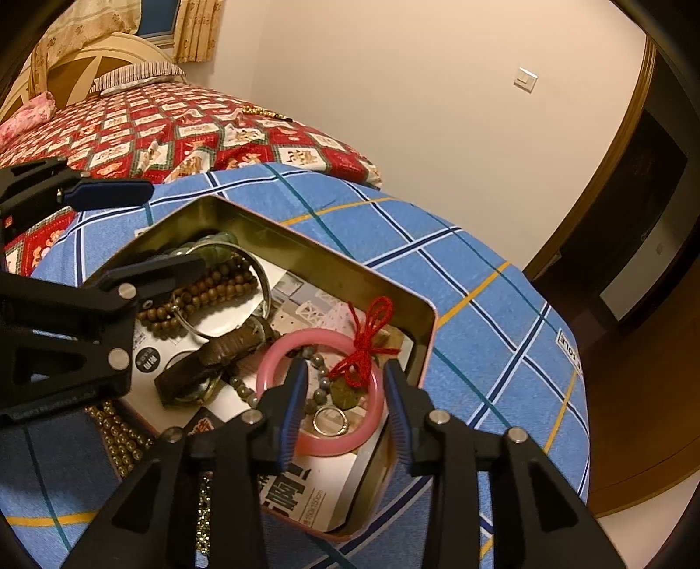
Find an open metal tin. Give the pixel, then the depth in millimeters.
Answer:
[306, 244], 179 millimeters

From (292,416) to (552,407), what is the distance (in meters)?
0.24

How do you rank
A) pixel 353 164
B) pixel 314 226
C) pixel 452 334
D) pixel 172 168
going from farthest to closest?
pixel 353 164, pixel 172 168, pixel 314 226, pixel 452 334

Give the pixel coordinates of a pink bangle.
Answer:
[285, 350]

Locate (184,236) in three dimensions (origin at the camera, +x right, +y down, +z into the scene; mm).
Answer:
(-124, -49, 181)

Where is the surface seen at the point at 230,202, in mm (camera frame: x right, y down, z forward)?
(-84, -72, 180)

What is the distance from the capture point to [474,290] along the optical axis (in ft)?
0.82

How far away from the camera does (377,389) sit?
15.7 centimetres

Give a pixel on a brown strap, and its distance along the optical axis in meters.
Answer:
(210, 358), 0.127 meters

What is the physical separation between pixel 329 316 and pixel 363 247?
0.09 m

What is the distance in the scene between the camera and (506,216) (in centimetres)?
98.6

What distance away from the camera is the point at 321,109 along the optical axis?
53.40 inches

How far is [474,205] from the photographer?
42.19 inches

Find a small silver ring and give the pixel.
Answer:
[330,420]

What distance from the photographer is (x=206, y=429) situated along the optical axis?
12.1cm

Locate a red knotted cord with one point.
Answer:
[367,337]

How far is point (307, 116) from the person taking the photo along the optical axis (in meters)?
1.45

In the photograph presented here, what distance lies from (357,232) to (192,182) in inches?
7.38

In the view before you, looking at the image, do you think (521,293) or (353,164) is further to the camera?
(353,164)

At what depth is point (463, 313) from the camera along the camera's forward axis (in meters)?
0.23

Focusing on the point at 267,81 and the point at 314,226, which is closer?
the point at 314,226

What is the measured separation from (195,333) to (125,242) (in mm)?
119
